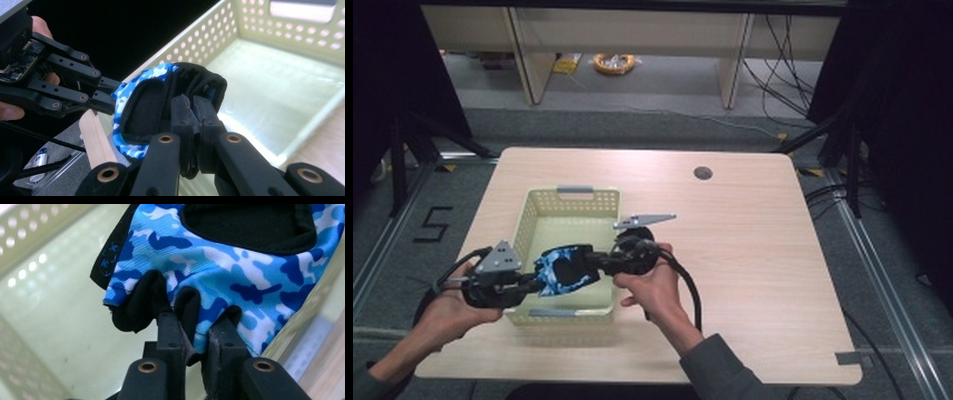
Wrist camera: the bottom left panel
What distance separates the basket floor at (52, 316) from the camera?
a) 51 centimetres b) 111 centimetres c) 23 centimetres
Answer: c)
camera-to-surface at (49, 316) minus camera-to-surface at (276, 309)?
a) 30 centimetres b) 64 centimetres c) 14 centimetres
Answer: c)
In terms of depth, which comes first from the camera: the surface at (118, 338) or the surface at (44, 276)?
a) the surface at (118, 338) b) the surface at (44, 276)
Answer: a)
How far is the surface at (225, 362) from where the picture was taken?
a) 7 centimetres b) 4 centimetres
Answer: a)
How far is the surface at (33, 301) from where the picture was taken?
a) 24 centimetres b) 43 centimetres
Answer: a)
